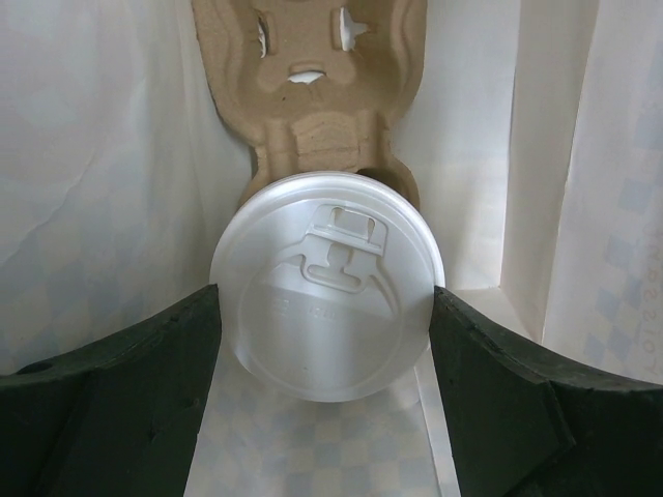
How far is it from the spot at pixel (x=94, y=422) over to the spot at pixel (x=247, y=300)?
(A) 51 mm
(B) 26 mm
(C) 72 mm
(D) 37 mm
C
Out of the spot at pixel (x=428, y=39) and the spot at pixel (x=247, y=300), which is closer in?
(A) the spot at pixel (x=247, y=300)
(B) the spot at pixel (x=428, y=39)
A
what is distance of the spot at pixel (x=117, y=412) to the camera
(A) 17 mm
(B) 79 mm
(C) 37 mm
B
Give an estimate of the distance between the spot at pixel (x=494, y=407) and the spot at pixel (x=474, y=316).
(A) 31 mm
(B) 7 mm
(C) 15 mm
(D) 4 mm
A
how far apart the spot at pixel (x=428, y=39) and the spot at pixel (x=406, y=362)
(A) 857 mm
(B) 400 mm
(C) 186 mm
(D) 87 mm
C
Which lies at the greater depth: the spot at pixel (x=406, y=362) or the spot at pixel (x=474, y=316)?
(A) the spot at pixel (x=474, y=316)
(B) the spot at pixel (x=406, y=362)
B
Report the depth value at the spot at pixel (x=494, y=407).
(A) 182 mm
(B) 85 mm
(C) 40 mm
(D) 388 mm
B
